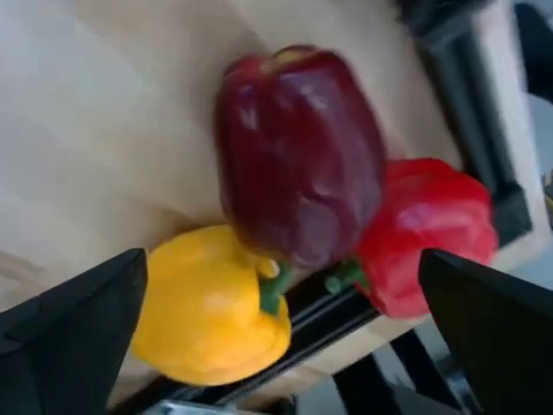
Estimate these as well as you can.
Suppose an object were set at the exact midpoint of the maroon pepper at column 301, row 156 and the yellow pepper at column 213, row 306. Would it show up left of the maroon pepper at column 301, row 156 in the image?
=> yes
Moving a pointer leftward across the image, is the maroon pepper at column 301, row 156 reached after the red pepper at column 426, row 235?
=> yes
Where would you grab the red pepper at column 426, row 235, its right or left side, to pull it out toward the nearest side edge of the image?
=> right
